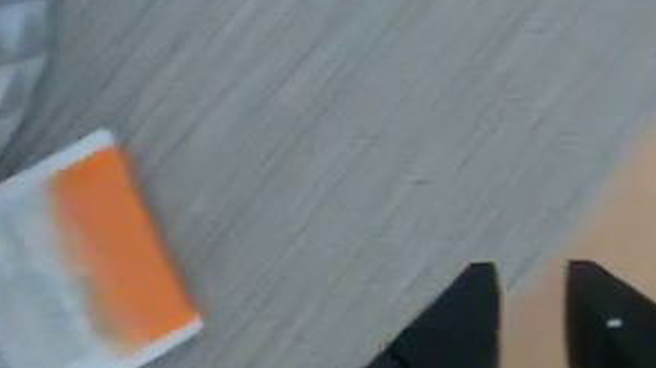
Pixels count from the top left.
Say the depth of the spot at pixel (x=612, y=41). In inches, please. 7.5 in
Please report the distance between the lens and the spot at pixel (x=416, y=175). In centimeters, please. 19.8 cm
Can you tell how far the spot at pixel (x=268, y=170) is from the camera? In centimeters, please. 20.5 cm
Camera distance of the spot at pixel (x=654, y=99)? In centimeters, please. 18.8 cm
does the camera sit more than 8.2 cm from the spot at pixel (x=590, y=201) yes
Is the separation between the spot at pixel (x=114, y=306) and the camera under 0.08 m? no
